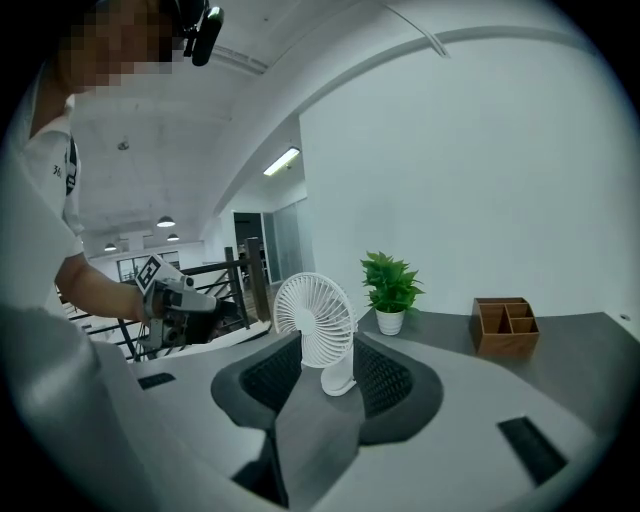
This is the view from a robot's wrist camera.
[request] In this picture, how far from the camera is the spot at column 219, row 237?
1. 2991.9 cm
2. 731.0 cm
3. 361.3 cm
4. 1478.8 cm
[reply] 3
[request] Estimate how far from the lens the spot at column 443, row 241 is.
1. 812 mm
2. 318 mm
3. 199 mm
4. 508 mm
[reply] 4
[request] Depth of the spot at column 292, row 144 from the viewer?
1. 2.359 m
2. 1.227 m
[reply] 1
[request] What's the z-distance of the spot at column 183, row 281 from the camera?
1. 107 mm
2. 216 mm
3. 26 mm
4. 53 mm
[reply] 2
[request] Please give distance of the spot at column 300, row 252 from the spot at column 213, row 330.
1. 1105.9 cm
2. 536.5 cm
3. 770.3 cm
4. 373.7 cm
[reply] 4
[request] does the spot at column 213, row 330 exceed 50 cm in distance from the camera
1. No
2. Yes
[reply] 1
